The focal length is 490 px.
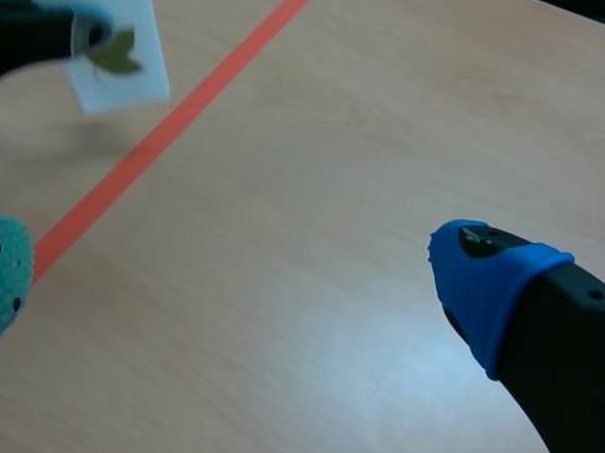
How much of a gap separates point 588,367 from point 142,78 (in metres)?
0.31

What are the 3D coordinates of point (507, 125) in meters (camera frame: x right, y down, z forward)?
(0.184, -0.091, 0.449)

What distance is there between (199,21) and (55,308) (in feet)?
1.00

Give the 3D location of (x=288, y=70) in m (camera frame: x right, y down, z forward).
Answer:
(-0.013, -0.142, 0.446)

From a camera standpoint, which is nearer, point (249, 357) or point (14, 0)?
point (14, 0)

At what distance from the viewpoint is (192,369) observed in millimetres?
294

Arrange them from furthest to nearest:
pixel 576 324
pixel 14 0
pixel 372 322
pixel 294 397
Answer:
pixel 372 322 > pixel 294 397 > pixel 14 0 > pixel 576 324

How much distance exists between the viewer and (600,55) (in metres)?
0.53

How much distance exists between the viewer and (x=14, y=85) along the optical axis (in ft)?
1.28

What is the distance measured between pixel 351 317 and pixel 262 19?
1.030 ft

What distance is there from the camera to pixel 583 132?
1.507ft

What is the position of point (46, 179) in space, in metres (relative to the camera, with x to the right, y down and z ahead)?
(-0.187, -0.034, 0.348)

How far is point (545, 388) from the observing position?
8.9cm

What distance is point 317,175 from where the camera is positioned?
387mm

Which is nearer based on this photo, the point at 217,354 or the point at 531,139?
the point at 217,354

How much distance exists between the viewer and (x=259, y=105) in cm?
41.7

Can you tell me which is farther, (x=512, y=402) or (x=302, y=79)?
(x=302, y=79)

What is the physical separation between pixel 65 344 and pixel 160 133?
178 mm

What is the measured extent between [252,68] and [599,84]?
0.35 meters

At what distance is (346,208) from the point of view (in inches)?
14.74

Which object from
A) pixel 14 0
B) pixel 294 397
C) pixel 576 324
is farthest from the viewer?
pixel 294 397

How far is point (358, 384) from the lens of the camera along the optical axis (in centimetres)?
30.6

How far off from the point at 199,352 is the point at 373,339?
0.368ft
